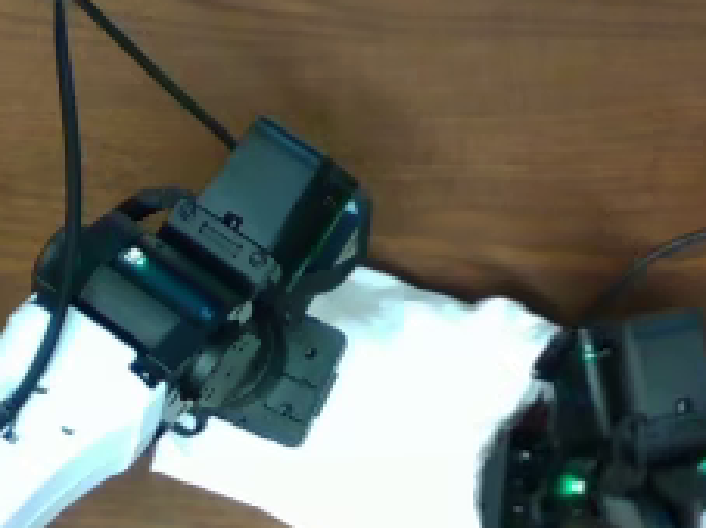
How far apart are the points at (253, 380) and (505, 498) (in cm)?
21.9
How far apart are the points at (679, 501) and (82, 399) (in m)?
0.305
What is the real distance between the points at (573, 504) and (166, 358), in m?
0.354
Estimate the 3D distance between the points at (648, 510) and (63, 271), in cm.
31.3
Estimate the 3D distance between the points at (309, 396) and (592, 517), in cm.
18.9
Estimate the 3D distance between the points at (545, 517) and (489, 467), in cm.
8.2
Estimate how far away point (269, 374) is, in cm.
67.8
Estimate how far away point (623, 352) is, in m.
0.728
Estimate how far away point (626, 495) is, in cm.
70.2
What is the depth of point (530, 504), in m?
0.815
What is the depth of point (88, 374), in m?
0.509
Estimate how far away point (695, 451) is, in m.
0.710
